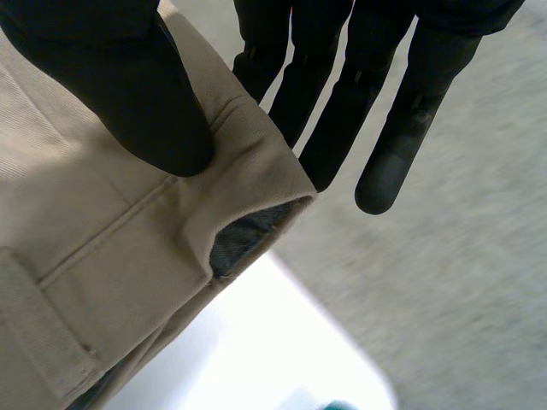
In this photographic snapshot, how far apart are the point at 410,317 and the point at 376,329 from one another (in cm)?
6.8

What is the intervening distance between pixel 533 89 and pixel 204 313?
0.57 m

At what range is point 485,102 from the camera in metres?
0.52

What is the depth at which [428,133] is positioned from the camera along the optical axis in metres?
0.55

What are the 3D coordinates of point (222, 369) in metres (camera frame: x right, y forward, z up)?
(-0.055, 0.388, -0.194)

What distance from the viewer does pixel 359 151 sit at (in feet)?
1.94

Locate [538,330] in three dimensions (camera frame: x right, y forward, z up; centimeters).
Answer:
(43.6, 54.2, -21.0)

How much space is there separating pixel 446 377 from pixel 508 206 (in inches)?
12.94

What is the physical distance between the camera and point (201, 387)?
35.2cm

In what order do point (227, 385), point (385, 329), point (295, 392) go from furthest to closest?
point (385, 329) → point (295, 392) → point (227, 385)

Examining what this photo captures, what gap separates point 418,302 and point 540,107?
1.197 feet

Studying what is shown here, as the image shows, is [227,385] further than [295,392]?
No

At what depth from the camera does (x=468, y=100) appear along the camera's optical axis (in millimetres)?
523

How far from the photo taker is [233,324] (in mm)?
455

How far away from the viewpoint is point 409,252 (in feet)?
1.94

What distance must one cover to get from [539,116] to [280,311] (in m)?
0.49

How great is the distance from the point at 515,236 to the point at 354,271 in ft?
0.87

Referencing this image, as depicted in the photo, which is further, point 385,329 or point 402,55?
point 385,329

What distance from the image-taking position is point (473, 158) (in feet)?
1.76

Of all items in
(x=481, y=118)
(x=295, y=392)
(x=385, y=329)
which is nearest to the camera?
(x=295, y=392)

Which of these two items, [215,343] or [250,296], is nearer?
[215,343]

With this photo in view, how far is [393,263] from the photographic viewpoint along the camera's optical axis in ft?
1.99

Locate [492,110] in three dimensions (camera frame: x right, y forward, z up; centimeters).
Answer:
(34.3, 51.4, 14.1)
